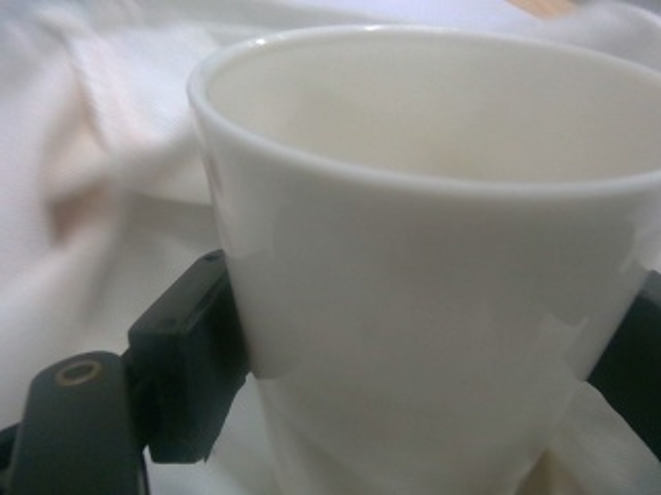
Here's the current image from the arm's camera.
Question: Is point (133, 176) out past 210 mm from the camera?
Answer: no

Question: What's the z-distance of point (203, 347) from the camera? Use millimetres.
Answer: 71 mm

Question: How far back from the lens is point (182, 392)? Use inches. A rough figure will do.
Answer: 3 in

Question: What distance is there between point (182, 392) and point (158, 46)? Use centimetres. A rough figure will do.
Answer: 10 cm

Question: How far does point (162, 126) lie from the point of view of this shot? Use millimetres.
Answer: 123 mm

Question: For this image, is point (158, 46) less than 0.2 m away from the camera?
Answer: yes

